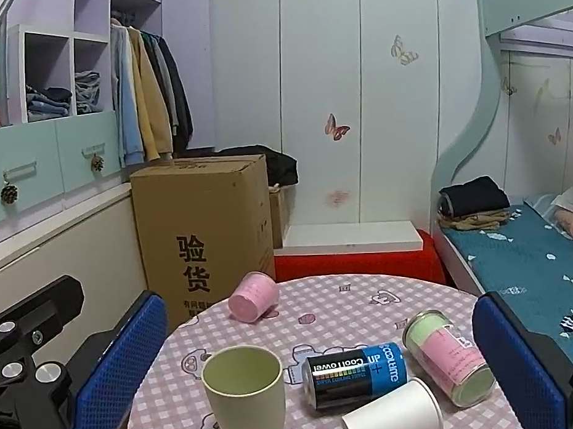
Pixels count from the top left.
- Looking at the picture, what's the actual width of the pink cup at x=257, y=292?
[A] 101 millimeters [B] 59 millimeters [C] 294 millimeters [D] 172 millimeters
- [B] 59 millimeters
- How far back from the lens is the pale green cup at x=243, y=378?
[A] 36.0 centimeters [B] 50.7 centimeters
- [A] 36.0 centimeters
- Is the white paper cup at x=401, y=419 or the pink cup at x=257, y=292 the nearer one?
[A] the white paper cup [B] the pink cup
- [A] the white paper cup
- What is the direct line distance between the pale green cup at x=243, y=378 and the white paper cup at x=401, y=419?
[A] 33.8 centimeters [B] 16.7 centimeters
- [B] 16.7 centimeters
